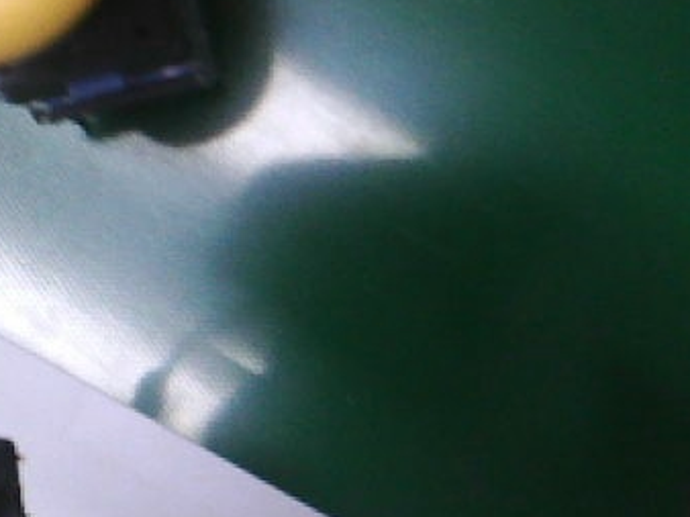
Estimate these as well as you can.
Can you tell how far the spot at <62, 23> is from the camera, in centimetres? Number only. 11.5
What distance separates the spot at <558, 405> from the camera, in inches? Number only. 7.1
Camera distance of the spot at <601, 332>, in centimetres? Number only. 17.9
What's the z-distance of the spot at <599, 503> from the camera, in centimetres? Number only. 18.1
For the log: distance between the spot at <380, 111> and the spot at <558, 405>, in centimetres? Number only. 6.1
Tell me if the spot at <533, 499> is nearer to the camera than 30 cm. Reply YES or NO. YES
